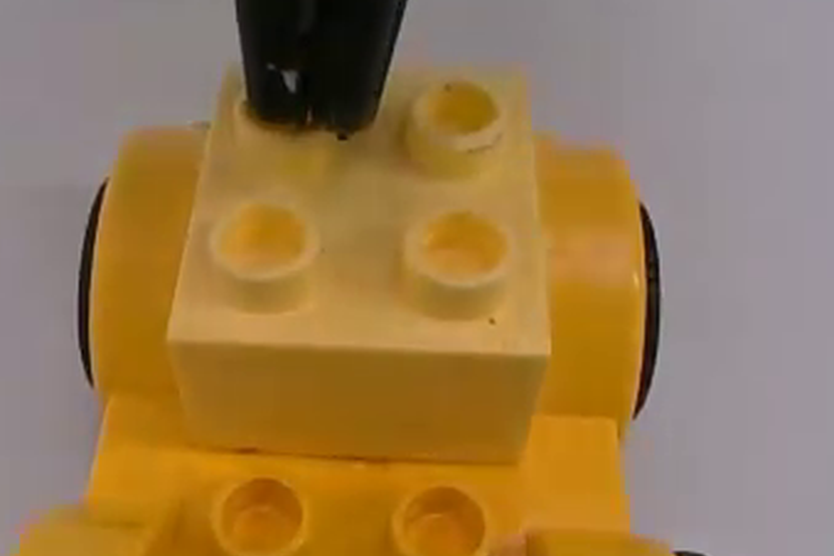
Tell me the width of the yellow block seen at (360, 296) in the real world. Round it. around 3 cm
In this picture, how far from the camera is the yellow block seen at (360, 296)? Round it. around 8 cm
